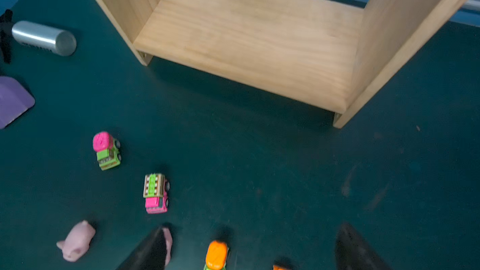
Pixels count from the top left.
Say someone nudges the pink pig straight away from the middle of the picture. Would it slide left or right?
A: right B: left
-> B
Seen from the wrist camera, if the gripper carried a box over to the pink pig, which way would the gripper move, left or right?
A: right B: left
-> B
